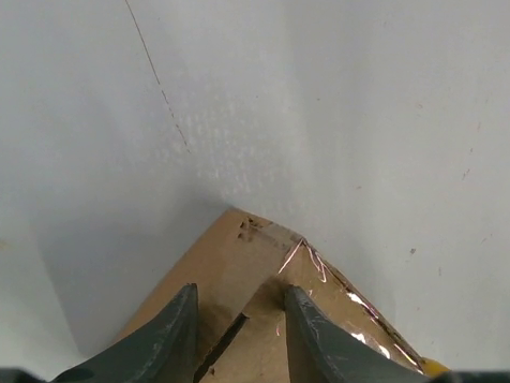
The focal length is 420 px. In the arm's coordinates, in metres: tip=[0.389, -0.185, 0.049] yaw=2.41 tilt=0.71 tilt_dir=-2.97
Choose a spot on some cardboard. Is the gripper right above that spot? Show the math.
Cardboard: at (243, 263)
Spot straight below the gripper: (240, 287)
Offset right in the picture ≈ 0.005 m
Offset up in the picture ≈ 0.005 m
Picture right, in the arm's axes = (cos(yaw), sin(yaw)) = (cos(2.41), sin(2.41)) = (-0.744, 0.668)
Picture up, in the arm's axes = (-sin(yaw), cos(yaw)) = (-0.668, -0.744)
Move = offset right × picture right + offset up × picture up = 0.005 × (-0.744, 0.668) + 0.005 × (-0.668, -0.744) = (-0.007, 0.000) m
New position = tip + move = (0.389, -0.185) + (-0.007, 0.000) = (0.382, -0.185) m
Distance to move = √((-0.007)² + 0.000²) = 0.007 m
Lined up (within 0.02 m)? 0.007 < 0.02, so yes
